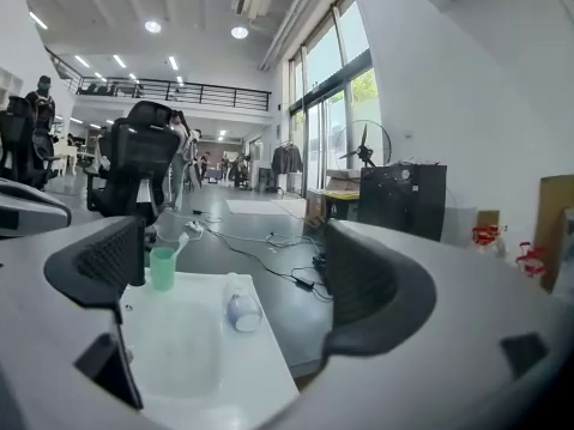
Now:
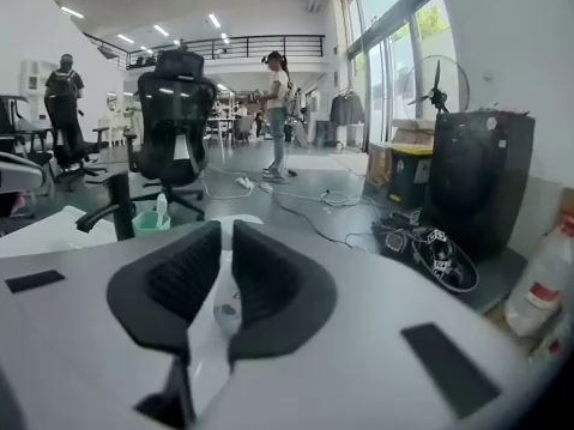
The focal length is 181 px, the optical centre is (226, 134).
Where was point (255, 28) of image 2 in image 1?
[210, 77]
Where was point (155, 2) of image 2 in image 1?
[120, 33]
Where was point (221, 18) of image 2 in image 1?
[179, 62]
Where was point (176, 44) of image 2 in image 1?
[132, 79]
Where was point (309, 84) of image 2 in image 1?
[254, 134]
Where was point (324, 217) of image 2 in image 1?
[270, 256]
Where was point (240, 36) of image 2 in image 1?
[195, 83]
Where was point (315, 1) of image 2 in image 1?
[267, 62]
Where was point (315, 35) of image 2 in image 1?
[263, 91]
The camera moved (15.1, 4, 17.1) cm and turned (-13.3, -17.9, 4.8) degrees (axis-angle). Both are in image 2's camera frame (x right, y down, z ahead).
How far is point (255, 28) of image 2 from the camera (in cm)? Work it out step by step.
Same point in image 1: (210, 77)
Lens distortion: too large to triangulate
Estimated depth ≈ 616.5 cm
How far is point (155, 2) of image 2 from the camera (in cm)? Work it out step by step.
Same point in image 1: (120, 33)
Lens distortion: too large to triangulate
Estimated depth ≈ 630.3 cm
